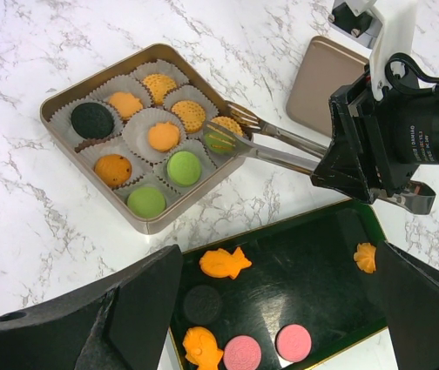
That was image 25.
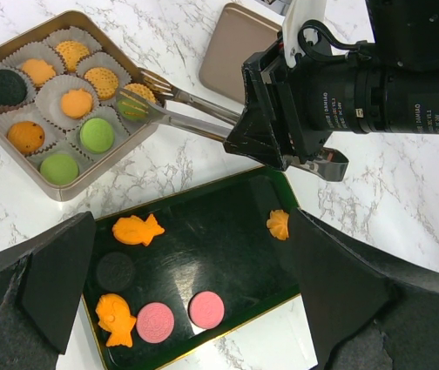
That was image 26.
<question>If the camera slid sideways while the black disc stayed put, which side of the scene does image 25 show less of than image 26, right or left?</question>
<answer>Right</answer>
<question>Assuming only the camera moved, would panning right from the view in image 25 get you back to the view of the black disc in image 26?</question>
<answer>Yes</answer>
